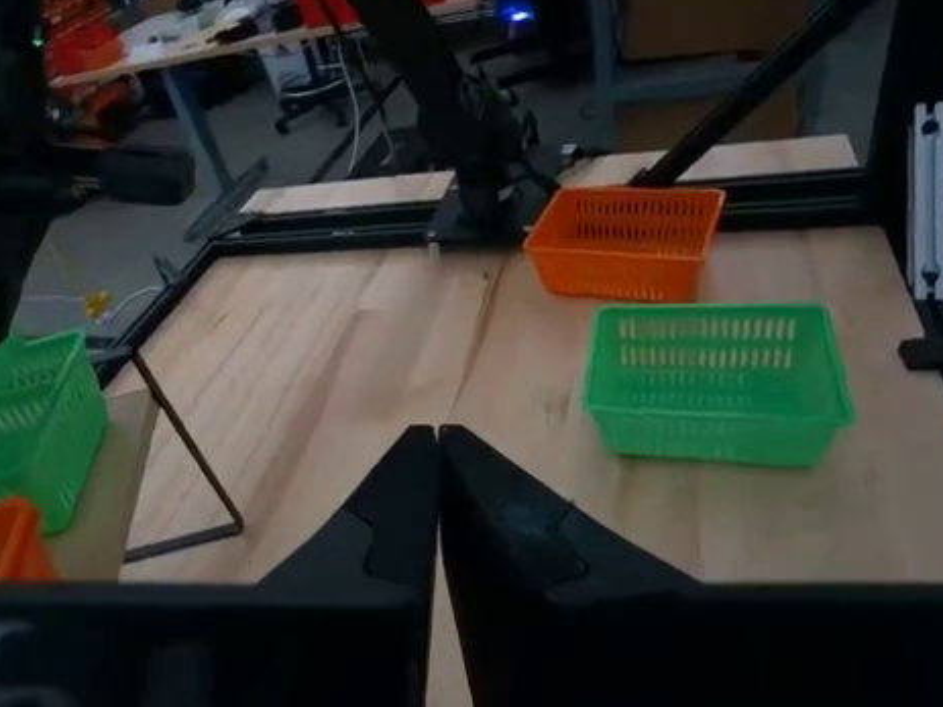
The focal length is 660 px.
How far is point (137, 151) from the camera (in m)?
0.285
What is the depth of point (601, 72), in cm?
211.7
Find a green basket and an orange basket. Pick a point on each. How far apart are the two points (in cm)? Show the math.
Green basket: at (715, 377), depth ≈ 50.2 cm
Orange basket: at (648, 257), depth ≈ 55.4 cm
Gap across the image ≈ 10.3 cm
Depth gap = 55.4 − 50.2 = 5.2 cm
Straight-line distance = √(gap across the image² + depth gap²) = √(10.3² + 5.2²) = 11.5 cm
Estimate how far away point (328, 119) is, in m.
3.810
